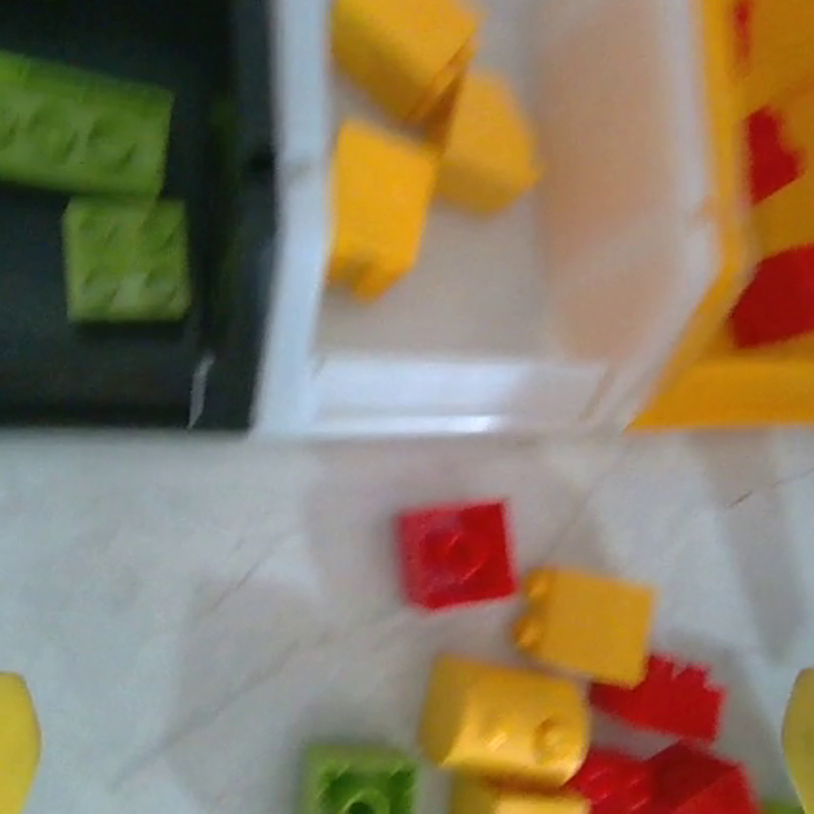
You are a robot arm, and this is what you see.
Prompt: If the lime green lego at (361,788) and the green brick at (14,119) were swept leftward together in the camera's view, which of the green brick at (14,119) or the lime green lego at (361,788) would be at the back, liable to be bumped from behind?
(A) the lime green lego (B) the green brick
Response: (A) the lime green lego

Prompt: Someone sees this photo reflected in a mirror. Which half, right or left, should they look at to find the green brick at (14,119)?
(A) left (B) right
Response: (B) right

